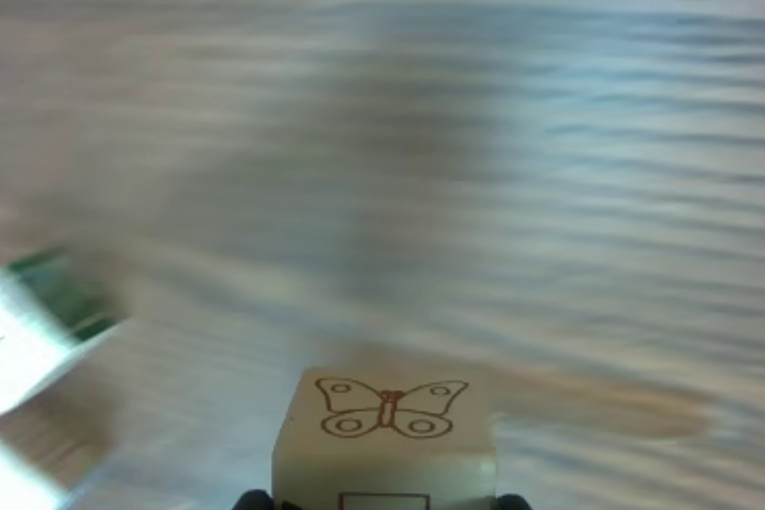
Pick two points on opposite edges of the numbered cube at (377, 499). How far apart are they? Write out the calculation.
Actual span ~ 2.8 cm
Edge pixels: (273, 495), (491, 505)
Span in pixels = sqrt((491 - 273)**2 + (505 - 495)**2) = 218 px
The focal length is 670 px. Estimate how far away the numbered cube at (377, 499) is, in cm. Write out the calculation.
Distance from the camera = focal length * actual span / span in pixels = 670 * 2.8 / 218 = 8.6 cm
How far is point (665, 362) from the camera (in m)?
0.195
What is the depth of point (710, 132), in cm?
18.1
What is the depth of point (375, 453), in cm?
8.7
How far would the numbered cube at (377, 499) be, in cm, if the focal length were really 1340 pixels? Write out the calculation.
Distance from the camera = focal length * actual span / span in pixels = 1340 * 2.8 / 218 = 17.2 cm
